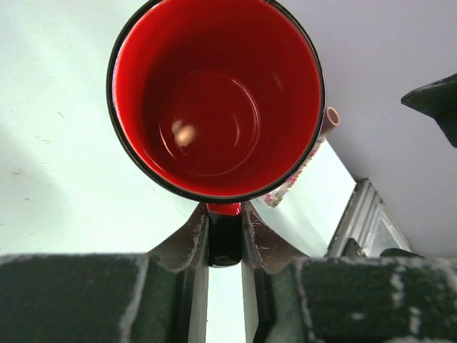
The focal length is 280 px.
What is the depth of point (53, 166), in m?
0.323
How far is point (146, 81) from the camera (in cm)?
13.1
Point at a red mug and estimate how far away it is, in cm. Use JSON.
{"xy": [216, 91], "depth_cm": 16.3}
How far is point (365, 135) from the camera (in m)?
0.697
